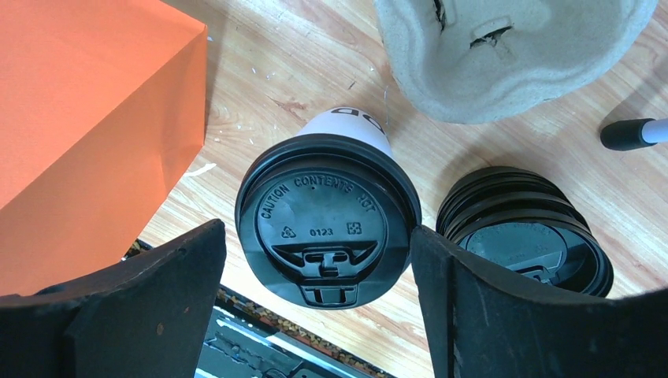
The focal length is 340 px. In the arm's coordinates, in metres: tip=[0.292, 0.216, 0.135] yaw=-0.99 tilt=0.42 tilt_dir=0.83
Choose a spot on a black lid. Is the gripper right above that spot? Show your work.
Black lid: at (328, 214)
Going straight down, the gripper lands at: (317, 227)
Gap right in the image ≈ 0.005 m
Gap up in the image ≈ 0.010 m
Image right, in the arm's axes = (cos(yaw), sin(yaw)) = (cos(-0.99), sin(-0.99)) = (0.549, -0.836)
Image up, in the arm's axes = (-sin(yaw), cos(yaw)) = (0.836, 0.549)
Move = gap right × image right + gap up × image up = 0.005 × (0.549, -0.836) + 0.010 × (0.836, 0.549) = (0.011, 0.001) m
Goal = tip + move = (0.292, 0.216) + (0.011, 0.001) = (0.303, 0.217) m
Length of the move = √(0.011² + 0.001²) = 0.011 m
Lined up (within 0.02 m)? 0.011 < 0.02, so yes
